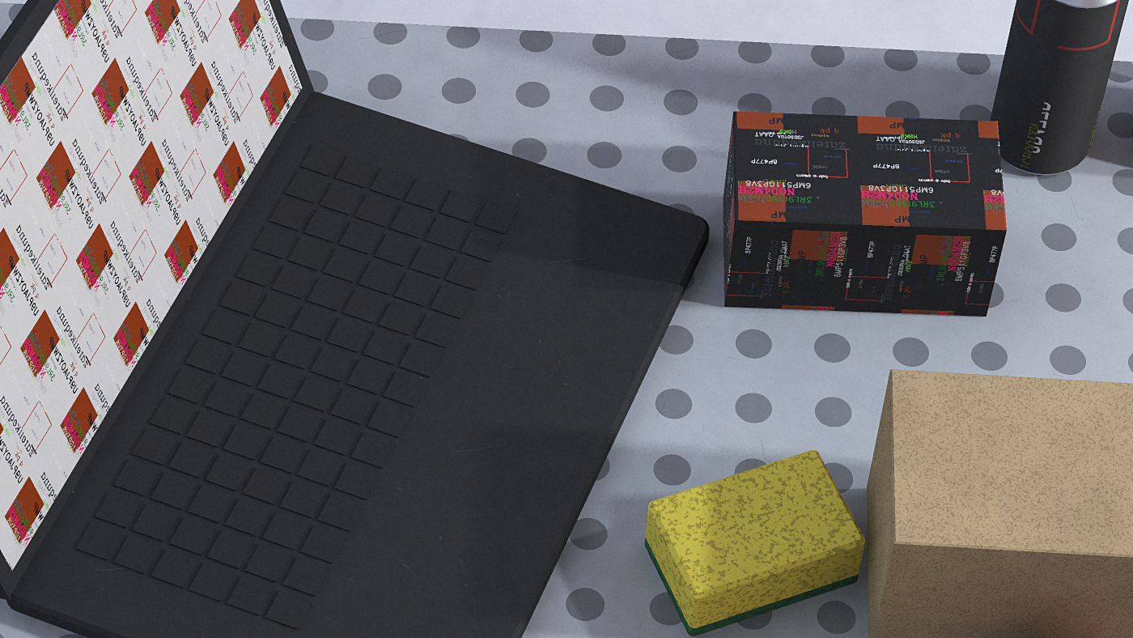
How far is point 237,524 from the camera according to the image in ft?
4.62

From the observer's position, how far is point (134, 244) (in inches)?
56.43

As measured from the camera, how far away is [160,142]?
144.1 cm

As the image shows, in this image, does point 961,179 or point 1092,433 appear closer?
point 1092,433

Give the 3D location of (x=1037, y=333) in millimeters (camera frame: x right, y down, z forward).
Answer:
(232, 7, 1505)

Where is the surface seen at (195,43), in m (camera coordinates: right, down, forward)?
(-0.177, -0.131, 1.457)

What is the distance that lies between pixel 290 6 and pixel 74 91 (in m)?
1.23

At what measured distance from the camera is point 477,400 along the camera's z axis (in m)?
1.46

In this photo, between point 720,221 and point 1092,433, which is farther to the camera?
point 720,221

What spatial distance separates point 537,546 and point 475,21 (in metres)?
1.23

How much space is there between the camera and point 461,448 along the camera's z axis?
4.717 ft

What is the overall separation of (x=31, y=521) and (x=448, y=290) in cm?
23.8

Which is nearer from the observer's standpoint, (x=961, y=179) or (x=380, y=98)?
(x=961, y=179)

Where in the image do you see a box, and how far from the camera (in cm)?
[863, 214], 145.7 cm

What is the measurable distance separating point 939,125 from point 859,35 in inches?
43.45

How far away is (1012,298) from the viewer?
1518 mm

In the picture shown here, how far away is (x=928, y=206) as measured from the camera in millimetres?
1461

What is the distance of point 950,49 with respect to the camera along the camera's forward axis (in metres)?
2.58

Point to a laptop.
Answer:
(293, 341)
